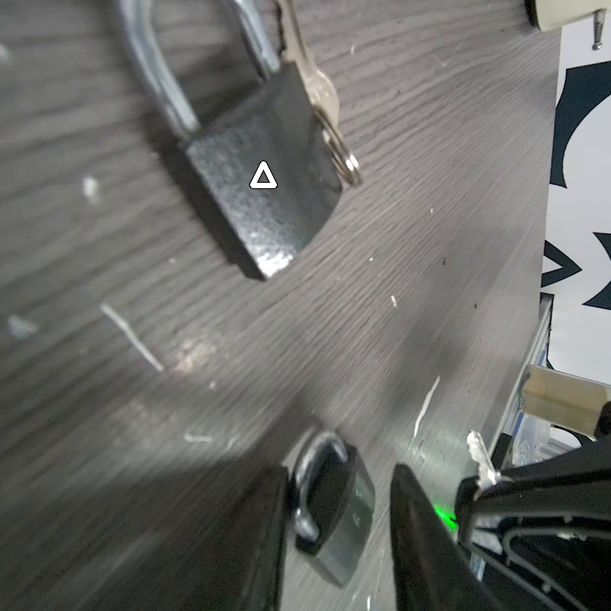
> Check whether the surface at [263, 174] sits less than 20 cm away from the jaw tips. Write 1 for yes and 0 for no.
1
